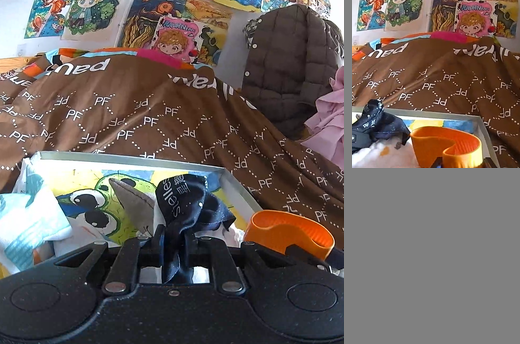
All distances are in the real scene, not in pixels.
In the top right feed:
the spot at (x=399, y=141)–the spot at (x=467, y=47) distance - 0.519 m
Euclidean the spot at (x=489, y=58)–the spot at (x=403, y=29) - 0.741 m
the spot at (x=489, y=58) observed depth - 0.580 m
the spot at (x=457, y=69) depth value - 0.579 m
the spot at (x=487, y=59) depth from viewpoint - 0.580 m
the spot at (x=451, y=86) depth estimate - 0.527 m
